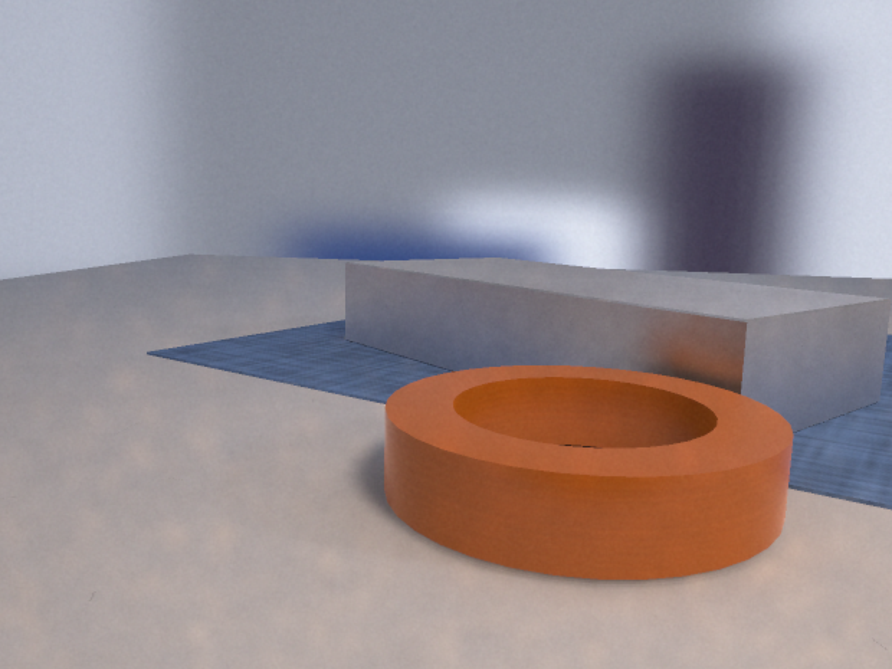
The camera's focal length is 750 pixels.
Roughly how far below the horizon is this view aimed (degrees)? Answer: About 10 degrees
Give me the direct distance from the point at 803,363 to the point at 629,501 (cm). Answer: About 14.6 cm
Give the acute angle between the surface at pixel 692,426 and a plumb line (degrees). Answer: About 0 degrees
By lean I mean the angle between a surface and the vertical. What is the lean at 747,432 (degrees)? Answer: About 90 degrees
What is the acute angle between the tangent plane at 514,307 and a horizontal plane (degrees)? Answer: About 90 degrees
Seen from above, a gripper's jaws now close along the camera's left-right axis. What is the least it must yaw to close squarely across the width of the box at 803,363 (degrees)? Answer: About 38 degrees
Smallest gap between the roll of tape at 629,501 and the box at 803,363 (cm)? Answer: About 0.7 cm
